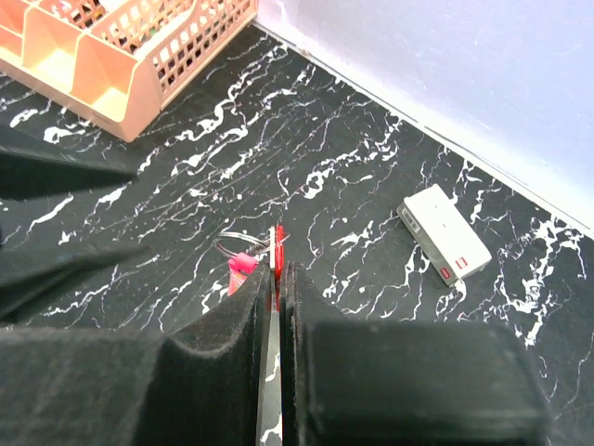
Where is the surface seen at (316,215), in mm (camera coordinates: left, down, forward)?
(-23, -14, 462)

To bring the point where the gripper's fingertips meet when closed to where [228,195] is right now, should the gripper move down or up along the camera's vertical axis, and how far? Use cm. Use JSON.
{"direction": "up", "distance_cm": 5.6}

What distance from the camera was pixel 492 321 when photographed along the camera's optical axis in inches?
16.82

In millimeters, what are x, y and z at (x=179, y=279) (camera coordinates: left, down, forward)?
(134, 60, 412)

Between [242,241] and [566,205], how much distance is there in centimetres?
44.7

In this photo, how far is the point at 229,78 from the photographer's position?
54.2 cm

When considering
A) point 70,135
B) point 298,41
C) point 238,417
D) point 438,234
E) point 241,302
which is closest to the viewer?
point 238,417

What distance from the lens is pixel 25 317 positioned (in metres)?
0.199

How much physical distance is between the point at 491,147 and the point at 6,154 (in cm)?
54.7

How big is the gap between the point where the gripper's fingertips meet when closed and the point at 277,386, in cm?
27.2

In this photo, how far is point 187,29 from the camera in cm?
47.2

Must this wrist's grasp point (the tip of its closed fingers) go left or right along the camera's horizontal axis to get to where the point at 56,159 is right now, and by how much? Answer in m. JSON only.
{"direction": "left", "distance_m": 0.117}

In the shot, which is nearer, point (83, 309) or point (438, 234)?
point (83, 309)

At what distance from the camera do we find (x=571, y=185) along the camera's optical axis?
49.0 centimetres

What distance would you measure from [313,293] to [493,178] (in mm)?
499

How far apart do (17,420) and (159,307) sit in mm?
397

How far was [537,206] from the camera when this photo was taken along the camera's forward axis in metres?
0.502

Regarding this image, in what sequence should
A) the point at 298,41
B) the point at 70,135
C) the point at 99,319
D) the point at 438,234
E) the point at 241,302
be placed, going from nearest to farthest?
1. the point at 241,302
2. the point at 99,319
3. the point at 438,234
4. the point at 70,135
5. the point at 298,41

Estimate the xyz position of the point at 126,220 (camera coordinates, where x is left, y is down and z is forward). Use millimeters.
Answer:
(205, -7, 435)

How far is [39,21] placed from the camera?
0.455 meters

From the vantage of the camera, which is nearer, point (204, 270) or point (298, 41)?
point (204, 270)

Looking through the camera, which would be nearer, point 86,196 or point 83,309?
point 83,309

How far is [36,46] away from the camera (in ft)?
1.544

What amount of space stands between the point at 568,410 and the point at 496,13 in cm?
44.4

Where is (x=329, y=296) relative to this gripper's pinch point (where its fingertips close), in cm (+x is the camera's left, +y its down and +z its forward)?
(-4.5, 6.4, 27.2)

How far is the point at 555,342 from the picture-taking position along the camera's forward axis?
424 millimetres

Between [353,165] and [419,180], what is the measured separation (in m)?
0.093
